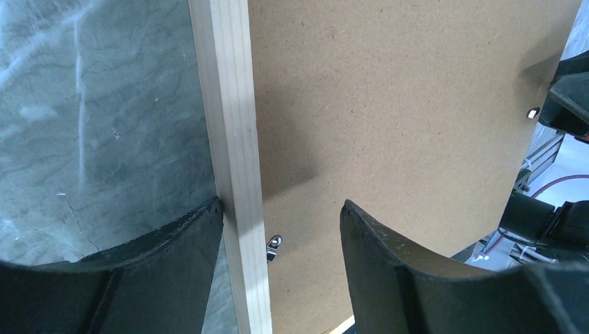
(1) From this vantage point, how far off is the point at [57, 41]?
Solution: 95 millimetres
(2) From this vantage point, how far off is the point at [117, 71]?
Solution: 107 millimetres
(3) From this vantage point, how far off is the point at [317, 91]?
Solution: 155 millimetres
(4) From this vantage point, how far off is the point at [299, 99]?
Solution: 151 millimetres
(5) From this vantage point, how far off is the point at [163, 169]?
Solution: 131 millimetres
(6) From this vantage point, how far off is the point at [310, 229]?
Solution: 193 millimetres
